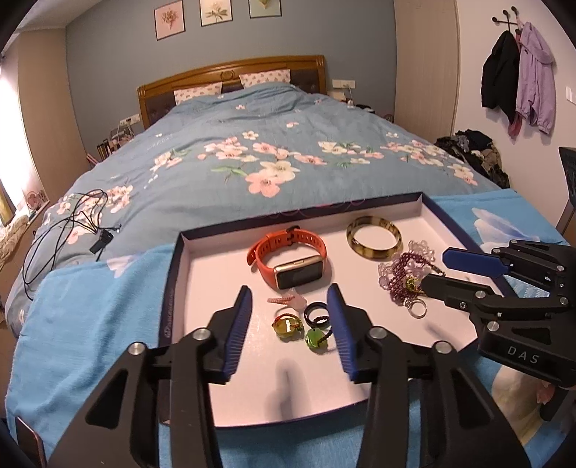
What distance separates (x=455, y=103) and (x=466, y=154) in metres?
0.590

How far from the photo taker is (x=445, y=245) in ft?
0.725

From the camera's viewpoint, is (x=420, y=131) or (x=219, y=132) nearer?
(x=219, y=132)

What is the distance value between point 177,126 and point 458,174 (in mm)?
1472

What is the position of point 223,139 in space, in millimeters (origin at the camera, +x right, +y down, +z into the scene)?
(-221, -322, 703)

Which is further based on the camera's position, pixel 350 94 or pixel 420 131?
pixel 350 94

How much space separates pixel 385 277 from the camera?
194mm

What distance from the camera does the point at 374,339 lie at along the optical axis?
0.234 ft

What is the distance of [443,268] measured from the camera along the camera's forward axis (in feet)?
0.646

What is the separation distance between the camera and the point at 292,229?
9.04 inches

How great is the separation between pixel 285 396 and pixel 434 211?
0.842 ft

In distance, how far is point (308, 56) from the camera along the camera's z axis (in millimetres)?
1621

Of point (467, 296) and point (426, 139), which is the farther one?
point (426, 139)

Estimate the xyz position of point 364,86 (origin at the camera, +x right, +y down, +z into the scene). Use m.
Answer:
(0.809, -1.557, 1.921)

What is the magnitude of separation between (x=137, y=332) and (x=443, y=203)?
406mm

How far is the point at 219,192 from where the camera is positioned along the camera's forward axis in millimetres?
432

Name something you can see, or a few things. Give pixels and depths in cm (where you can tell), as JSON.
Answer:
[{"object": "orange smartwatch", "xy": [286, 260]}, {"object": "shallow tray", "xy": [172, 290], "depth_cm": 17.2}]

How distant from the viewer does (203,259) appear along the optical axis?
0.230 metres
